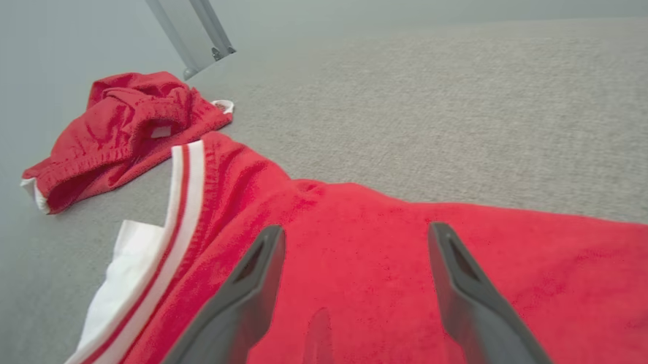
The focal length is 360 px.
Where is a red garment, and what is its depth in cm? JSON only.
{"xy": [150, 114], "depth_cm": 30.9}
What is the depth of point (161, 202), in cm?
28.4
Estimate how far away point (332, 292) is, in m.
0.165
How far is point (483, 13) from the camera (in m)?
0.595
